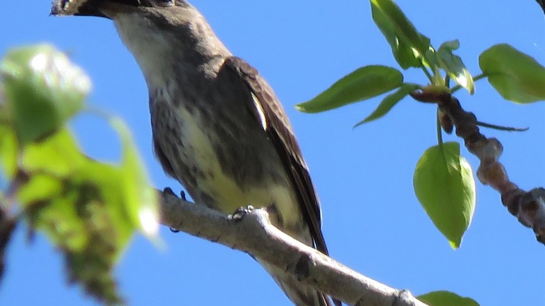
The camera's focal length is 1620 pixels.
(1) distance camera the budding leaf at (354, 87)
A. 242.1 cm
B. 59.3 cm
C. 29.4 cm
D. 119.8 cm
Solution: B. 59.3 cm
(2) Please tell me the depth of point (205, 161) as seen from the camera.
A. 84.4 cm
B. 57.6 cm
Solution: A. 84.4 cm
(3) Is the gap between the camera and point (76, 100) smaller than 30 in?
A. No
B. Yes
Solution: B. Yes
